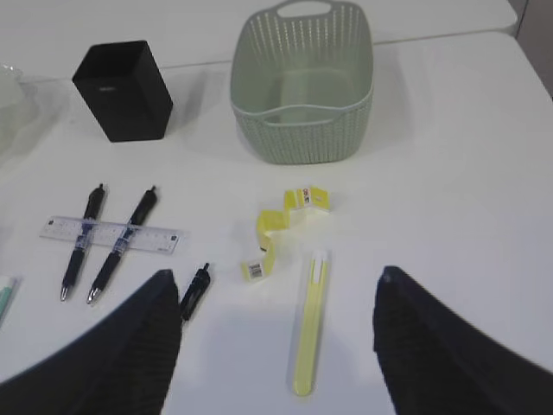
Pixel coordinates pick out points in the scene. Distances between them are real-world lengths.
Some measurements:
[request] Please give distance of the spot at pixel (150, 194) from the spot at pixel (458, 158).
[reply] 34 centimeters
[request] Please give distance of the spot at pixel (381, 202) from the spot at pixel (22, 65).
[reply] 65 centimeters
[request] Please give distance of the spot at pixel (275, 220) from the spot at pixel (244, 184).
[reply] 8 centimeters
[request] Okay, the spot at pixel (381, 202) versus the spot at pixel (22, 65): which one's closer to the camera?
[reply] The spot at pixel (381, 202)
